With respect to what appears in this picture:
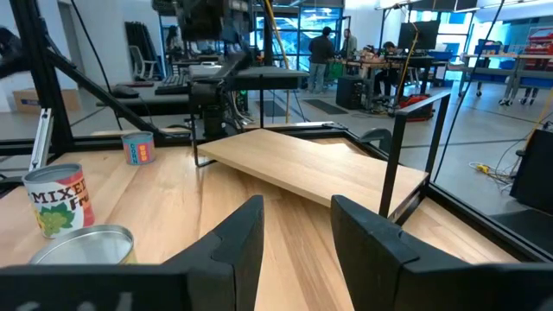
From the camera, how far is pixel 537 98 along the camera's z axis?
537.0 centimetres

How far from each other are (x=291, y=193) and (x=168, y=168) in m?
0.27

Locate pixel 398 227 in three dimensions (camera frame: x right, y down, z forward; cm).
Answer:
(3.4, 1.9, 7.8)

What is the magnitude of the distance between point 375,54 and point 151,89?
4.61m

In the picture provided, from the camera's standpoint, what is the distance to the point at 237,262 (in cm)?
6.2

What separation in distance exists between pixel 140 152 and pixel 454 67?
18.963 feet

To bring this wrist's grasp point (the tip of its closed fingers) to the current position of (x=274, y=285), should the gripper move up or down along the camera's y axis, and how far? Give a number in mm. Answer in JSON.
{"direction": "down", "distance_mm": 122}

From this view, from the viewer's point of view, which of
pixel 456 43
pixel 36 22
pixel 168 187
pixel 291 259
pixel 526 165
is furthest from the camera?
pixel 456 43

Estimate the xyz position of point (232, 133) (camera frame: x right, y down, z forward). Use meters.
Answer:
(-0.112, -0.065, 0.763)

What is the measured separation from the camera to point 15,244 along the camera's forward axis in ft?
1.21

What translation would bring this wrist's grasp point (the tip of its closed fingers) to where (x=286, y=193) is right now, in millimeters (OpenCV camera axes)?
(11, 44, 388)

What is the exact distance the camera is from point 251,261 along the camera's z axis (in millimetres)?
77

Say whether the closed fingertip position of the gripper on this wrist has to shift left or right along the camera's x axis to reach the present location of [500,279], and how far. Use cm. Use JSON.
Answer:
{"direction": "right", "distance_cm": 1.9}

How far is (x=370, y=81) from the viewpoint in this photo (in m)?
4.82

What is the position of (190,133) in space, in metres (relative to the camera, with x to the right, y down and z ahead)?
(-0.225, -0.065, 0.758)

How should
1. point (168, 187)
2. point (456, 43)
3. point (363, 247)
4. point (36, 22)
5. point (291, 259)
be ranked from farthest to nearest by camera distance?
point (456, 43)
point (36, 22)
point (168, 187)
point (291, 259)
point (363, 247)

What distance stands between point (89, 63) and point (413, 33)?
5589 millimetres

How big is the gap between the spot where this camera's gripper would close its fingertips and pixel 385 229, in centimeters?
3.9

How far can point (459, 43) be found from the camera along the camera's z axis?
16.796 feet

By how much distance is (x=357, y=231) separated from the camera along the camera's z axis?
81 millimetres

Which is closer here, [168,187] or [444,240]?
[444,240]

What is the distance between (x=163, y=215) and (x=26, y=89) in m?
5.65

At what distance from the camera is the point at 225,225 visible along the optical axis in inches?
3.05

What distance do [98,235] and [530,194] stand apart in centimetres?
280.3

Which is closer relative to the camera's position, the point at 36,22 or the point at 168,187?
the point at 168,187

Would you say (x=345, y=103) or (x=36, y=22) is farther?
(x=345, y=103)

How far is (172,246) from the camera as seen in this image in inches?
14.33
